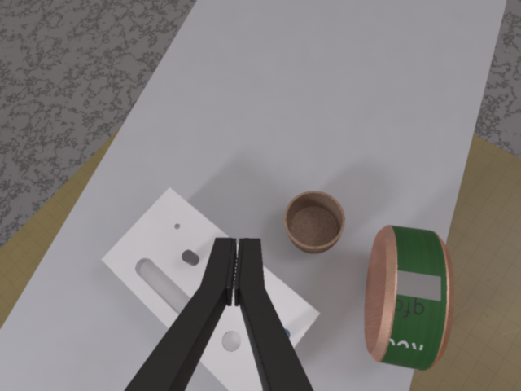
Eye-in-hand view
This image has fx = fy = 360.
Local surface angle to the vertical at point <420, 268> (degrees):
77
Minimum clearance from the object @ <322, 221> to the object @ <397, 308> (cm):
2.2
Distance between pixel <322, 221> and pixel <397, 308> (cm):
11.3
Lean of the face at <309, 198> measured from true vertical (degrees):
3
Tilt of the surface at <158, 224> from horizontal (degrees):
0
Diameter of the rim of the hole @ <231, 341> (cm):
1.3
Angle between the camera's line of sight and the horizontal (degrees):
68
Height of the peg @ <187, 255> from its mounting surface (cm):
1.4
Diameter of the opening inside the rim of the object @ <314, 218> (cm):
4.2
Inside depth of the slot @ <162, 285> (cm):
0.9
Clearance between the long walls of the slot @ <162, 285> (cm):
1.4
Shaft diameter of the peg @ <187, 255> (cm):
0.9
